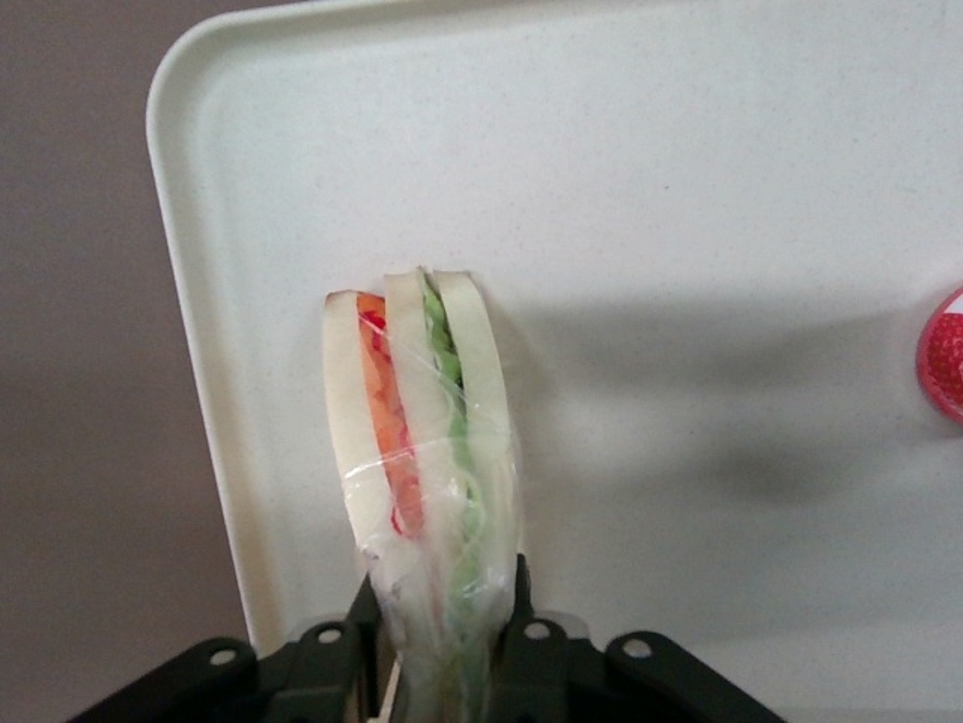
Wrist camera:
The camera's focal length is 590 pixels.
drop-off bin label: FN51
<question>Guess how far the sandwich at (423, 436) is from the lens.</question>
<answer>141mm</answer>
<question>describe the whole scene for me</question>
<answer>A black gripper is at the bottom of the view with a plastic-wrapped sandwich between its fingers, above a pale tray. Part of a red item with a rounded edge shows at the right edge. The tray sits on a plain brownish-grey surface.</answer>
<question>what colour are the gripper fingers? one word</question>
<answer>Black</answer>
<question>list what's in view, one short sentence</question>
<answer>A wrapped sandwich, a pale tray, part of a red round-edged item and black gripper fingers.</answer>
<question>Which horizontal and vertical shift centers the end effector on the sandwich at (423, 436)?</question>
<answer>3mm to the left / 40mm up</answer>
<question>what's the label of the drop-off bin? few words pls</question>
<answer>Bin FN51</answer>
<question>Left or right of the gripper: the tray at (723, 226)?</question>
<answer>Right</answer>
